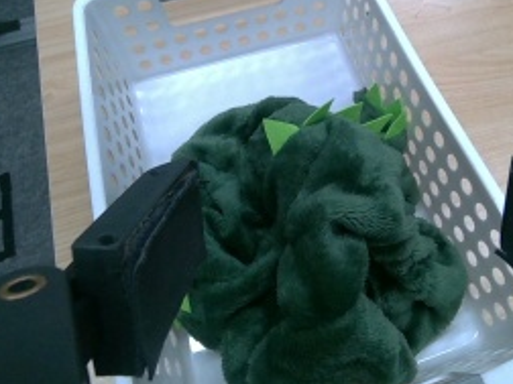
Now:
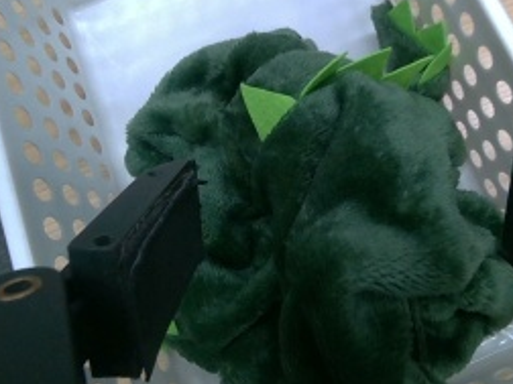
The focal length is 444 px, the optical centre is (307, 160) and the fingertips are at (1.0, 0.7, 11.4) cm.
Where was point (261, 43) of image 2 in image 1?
[276, 101]
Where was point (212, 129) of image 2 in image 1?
[235, 159]
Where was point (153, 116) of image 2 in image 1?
[193, 147]
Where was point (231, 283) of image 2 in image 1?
[238, 266]
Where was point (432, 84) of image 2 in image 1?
[394, 140]
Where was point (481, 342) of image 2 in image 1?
[431, 341]
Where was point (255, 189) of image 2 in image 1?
[265, 190]
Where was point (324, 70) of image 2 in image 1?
[319, 110]
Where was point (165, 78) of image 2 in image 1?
[203, 126]
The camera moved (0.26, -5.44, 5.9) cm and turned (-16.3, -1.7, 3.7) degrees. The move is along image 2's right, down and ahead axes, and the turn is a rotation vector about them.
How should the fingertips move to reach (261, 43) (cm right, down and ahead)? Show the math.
In image 1: (276, 101)
Lens distortion: small
Corrected for the turn = (276, 101) rotated by (16.3, 1.7, -3.7) degrees = (279, -34)
Disparity in y = -34 − 43 = -77 px
Pixels from centre = -34 − 160 = -194 px
Depth = (focal length × move down − pixels from centre × move ahead) ÷ disparity = (444 × (-5.44) − (-194) × 5.9) ÷ (-77) = (-2415.36 − (-1144.6)) ÷ (-77) = -1270.76 ÷ (-77) = 16.5 cm
Right of the camera = (x − centre x) × depth ÷ focal length = (261 − 307) × 16.5 ÷ 444 = -1.7 cm
Down from the camera = (y − centre y) × depth ÷ focal length = (43 − 160) × 16.5 ÷ 444 = -4.3 cm
Offset = (right, down, depth) − fingertips = (-1.7, -4.3, 16.5) − (1.0, 0.7, 11.4) = (-2.7, -5.0, 5.1) cm
Would the fingertips close on that exact spot? no
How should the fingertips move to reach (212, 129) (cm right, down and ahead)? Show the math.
In image 1: (235, 159)
Lens distortion: small
Corrected for the turn = (235, 159) rotated by (16.3, 1.7, -3.7) degrees = (242, 34)
Disparity in y = 34 − 129 = -95 px
Pixels from centre = 34 − 160 = -126 px
Depth = (focal length × move down − pixels from centre × move ahead) ÷ disparity = (444 × (-5.44) − (-126) × 5.9) ÷ (-95) = (-2415.36 − (-743.4)) ÷ (-95) = -1671.96 ÷ (-95) = 17.6 cm
Right of the camera = (x − centre x) × depth ÷ focal length = (212 − 307) × 17.6 ÷ 444 = -3.8 cm
Down from the camera = (y − centre y) × depth ÷ focal length = (129 − 160) × 17.6 ÷ 444 = -1.2 cm
Offset = (right, down, depth) − fingertips = (-3.8, -1.2, 17.6) − (1.0, 0.7, 11.4) = (-4.8, -1.9, 6.2) cm
Would the fingertips close on that exact spot? no
